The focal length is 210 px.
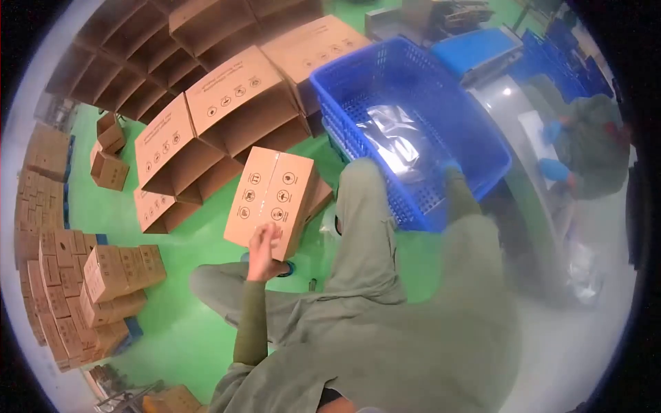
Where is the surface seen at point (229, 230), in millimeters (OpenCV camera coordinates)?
(-332, 55, 746)

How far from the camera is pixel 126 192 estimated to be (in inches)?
54.28

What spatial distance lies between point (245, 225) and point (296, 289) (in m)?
0.413

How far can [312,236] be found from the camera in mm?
1070

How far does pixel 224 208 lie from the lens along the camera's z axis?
3.780 feet

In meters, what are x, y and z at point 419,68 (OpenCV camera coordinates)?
(0.371, -0.541, 0.575)

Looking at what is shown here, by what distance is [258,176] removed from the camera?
728 mm

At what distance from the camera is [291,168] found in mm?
719

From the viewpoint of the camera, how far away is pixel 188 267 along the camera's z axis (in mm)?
1090

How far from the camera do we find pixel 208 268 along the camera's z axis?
0.561m

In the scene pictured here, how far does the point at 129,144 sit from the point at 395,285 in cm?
201.9

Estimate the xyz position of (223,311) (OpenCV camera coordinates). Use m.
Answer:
(-0.284, 0.285, 0.539)

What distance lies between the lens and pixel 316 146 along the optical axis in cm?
129.4

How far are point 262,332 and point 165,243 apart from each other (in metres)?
1.202

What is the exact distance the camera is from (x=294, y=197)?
2.350 feet
